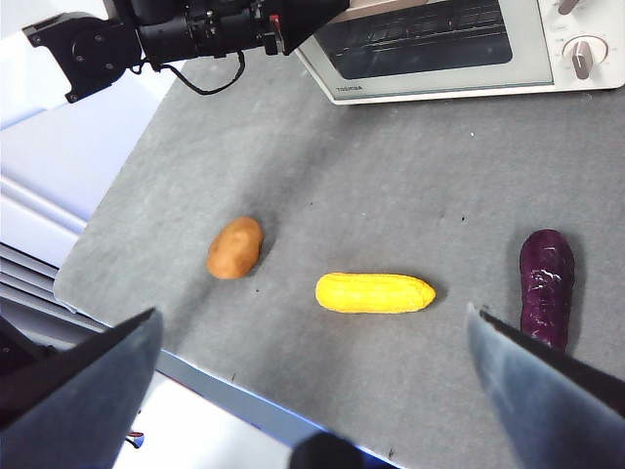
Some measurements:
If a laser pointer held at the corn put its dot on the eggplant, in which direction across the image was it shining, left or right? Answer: right
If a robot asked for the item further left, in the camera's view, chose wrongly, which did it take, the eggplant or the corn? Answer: the eggplant
